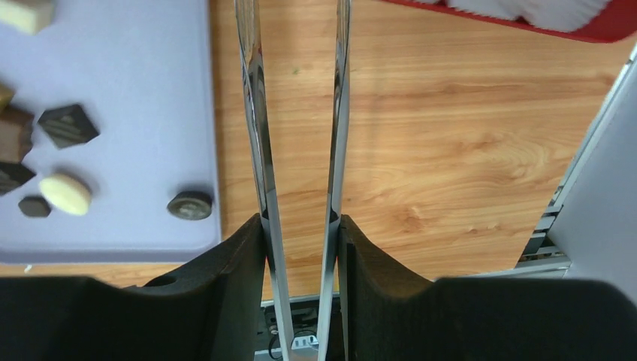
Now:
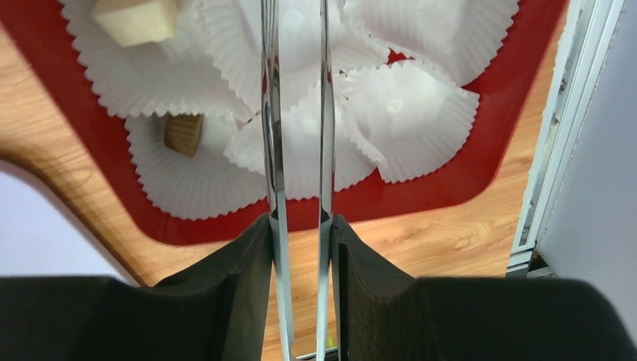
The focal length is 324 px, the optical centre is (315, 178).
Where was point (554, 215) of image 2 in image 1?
[577, 187]
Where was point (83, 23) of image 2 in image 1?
out of view
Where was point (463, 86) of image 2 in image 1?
out of view
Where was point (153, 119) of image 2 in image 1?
out of view
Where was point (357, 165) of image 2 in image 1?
[504, 7]
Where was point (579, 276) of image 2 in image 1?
[592, 248]
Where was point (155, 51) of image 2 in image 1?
out of view
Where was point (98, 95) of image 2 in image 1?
out of view
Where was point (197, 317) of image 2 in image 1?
on the gripper
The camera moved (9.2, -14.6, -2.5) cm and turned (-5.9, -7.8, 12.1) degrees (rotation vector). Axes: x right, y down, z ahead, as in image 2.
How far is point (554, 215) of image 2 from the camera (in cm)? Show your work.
In image 1: (577, 187)
Lens distortion: small
Without the rotation = (577, 187) rotated by (5.9, 7.8, -12.1) degrees = (655, 84)
Disparity in y = 84 - 215 = -131 px
Pixels from centre = 84 - 178 = -94 px
Depth = (focal length * move down - pixels from centre * move ahead) / disparity = (324 * (-14.6) - (-94) * (-2.5)) / (-131) = (-4730.4 - 235) / (-131) = -4965.4 / (-131) = 37.9 cm
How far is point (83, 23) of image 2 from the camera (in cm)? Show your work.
In image 1: out of view, so can't triangulate
Depth by eye ~ 12.5 cm
